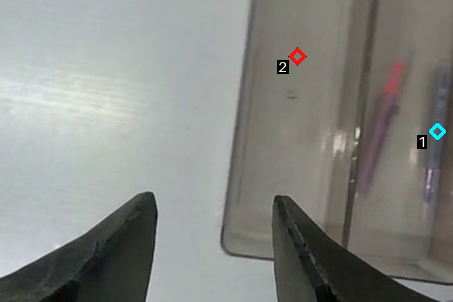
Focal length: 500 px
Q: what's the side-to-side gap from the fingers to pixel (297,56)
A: right by 54 millimeters
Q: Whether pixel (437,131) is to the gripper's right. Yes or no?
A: yes
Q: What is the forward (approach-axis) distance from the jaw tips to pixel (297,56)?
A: 213 millimeters
